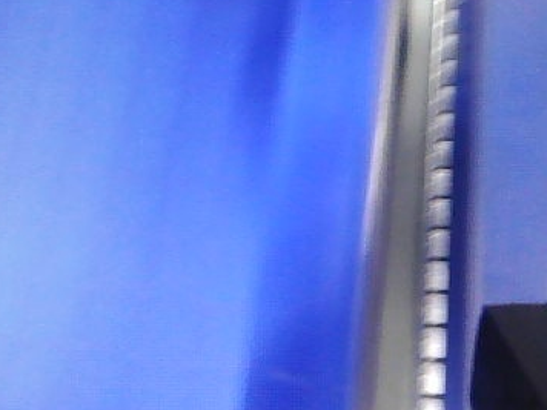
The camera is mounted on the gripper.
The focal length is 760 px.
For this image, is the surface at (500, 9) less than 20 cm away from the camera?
No
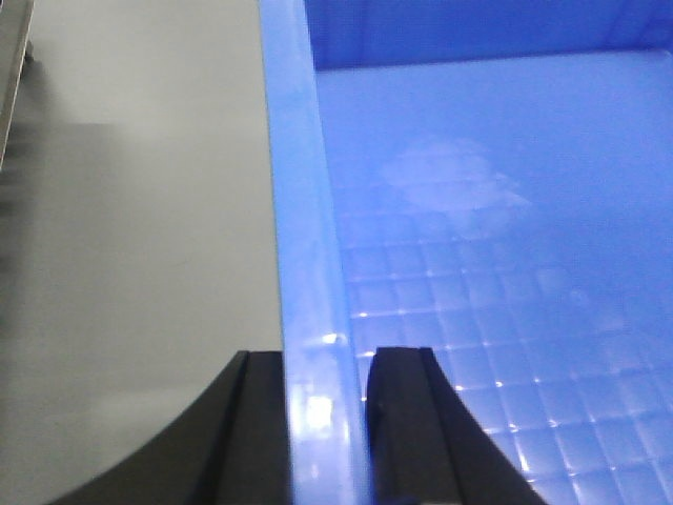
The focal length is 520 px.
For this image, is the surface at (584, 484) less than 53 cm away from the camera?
Yes
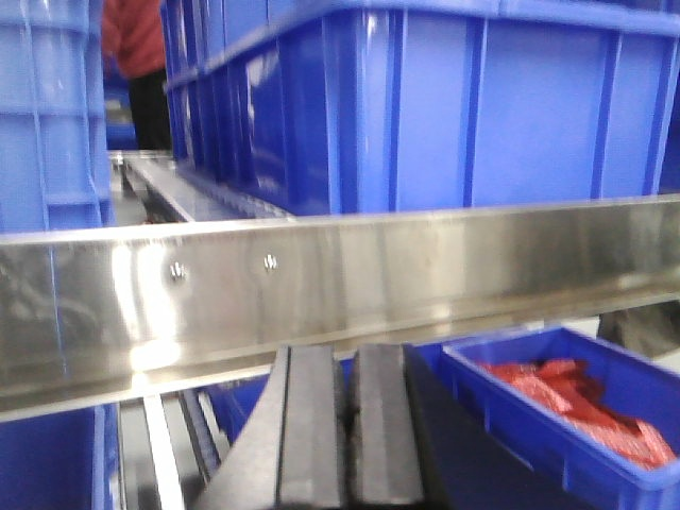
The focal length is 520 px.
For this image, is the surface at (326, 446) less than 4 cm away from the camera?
No
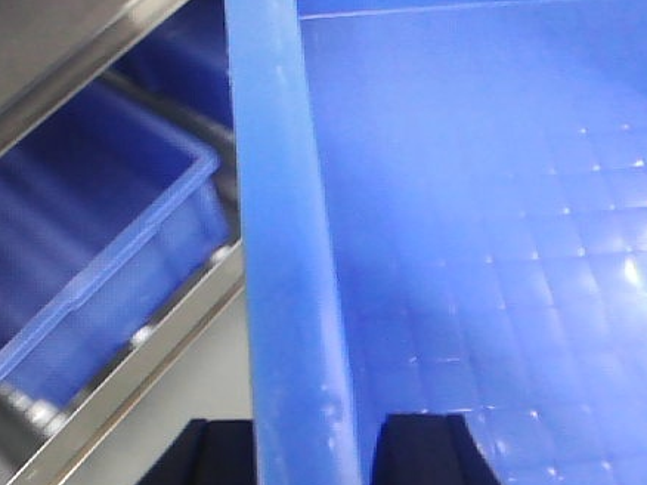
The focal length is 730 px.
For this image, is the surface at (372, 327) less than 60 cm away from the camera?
Yes
